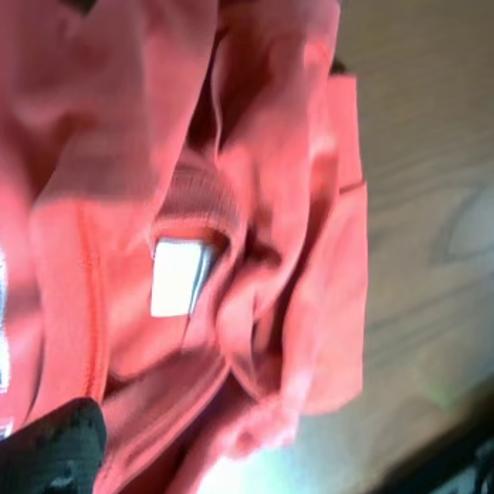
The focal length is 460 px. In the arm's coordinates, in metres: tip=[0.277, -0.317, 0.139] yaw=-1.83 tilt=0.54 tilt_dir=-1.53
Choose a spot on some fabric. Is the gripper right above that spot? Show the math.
Fabric: pixel (73, 134)
Going straight down, the gripper lands at: (173, 270)
Gap right in the image: about -0.030 m
Gap up in the image: about 0.053 m
Image right, in the arm's axes = (cos(yaw), sin(yaw)) = (cos(-1.83), sin(-1.83)) = (-0.256, -0.967)
Image up, in the arm's axes = (-sin(yaw), cos(yaw)) = (0.967, -0.256)
Move = gap right * image right + gap up * image up = -0.030 * (-0.256, -0.967) + 0.053 * (0.967, -0.256) = (0.059, 0.015) m
Goal = tip + move = (0.277, -0.317) + (0.059, 0.015) = (0.336, -0.302) m
Length of the move = sqrt(0.059^2 + 0.015^2) = 0.061 m
Lined up (within 0.02 m)? 0.061 >= 0.02, so no
